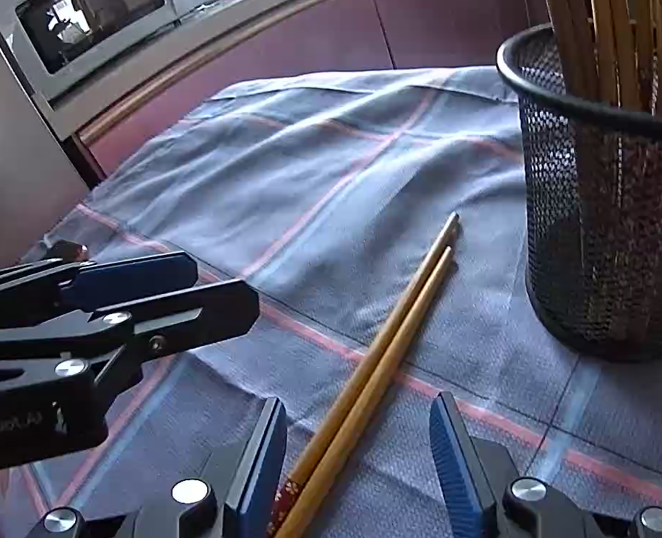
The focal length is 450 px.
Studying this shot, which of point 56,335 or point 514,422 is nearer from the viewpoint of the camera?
point 56,335

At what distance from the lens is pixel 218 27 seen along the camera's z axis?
65.6cm

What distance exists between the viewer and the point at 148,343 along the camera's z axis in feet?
0.377

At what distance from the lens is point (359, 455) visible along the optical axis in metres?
0.145

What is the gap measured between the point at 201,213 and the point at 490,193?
0.191 metres

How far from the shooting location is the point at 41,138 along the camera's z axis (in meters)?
0.442

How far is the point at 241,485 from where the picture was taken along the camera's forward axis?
80 mm

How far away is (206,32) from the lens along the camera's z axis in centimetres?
64.3

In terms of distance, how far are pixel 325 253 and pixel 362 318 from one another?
0.158 ft

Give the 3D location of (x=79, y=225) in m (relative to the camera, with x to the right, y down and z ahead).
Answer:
(-0.237, -0.044, 0.370)

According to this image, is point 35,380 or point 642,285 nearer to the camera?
point 35,380

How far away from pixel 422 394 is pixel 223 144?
29.2 cm

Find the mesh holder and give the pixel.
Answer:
(632, 211)

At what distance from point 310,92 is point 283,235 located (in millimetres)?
191

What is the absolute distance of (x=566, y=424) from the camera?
12.5 centimetres

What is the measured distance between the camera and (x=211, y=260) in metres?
0.253

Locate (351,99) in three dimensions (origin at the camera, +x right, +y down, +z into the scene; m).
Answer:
(0.016, -0.139, 0.346)

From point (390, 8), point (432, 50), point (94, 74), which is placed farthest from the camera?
point (432, 50)
